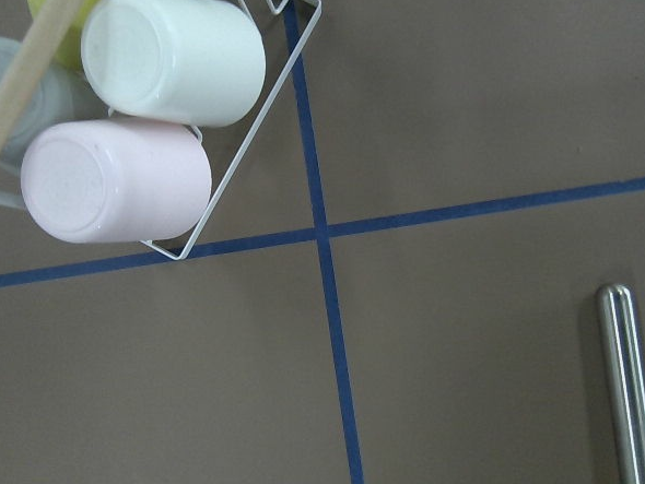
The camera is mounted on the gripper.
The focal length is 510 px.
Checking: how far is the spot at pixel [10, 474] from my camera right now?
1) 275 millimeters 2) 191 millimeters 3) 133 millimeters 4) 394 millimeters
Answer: 4
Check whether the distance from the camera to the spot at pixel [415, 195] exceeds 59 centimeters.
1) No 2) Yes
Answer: 1
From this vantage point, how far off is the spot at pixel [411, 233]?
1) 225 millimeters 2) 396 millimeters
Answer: 2
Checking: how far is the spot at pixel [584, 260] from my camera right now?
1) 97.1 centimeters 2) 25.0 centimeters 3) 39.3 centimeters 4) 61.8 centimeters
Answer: 3
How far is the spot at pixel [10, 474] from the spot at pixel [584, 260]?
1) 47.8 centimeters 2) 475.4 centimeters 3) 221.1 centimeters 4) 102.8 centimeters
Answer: 1
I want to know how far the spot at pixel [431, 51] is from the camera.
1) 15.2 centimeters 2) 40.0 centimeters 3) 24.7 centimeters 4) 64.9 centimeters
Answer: 2
